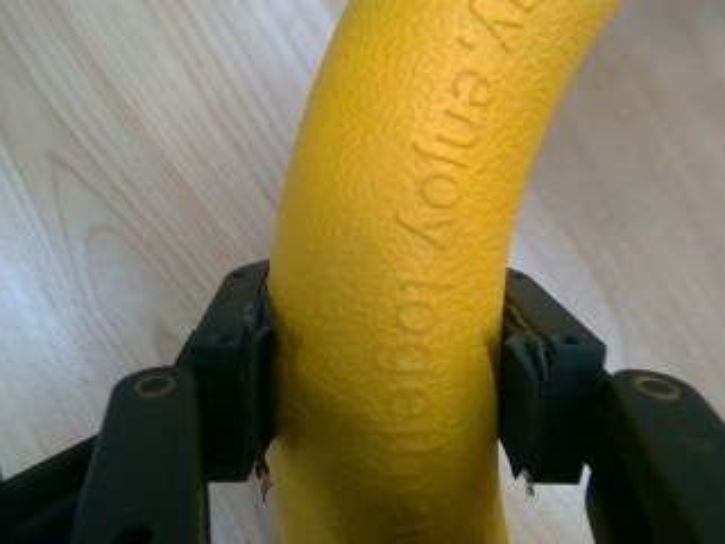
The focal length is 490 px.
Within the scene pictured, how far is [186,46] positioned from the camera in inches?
6.61

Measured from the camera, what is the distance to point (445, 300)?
0.220 feet

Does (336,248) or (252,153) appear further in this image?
(252,153)

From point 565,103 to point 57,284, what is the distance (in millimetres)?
182

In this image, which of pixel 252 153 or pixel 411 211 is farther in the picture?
pixel 252 153

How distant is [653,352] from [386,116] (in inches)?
5.75

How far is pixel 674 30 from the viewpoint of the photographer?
0.172m

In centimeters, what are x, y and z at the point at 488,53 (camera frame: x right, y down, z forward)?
(1.5, -2.7, 6.2)

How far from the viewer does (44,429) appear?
156 mm

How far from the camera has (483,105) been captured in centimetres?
6.3

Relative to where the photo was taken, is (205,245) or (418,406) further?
(205,245)

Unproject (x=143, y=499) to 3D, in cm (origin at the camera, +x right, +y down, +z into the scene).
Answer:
(-2.2, 2.3, 4.9)

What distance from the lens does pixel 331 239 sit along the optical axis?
0.221ft

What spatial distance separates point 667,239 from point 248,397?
0.156 metres

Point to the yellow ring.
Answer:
(420,227)

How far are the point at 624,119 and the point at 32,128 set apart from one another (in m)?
0.203

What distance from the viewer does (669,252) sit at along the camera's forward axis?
0.554 feet

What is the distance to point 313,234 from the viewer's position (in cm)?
6.9
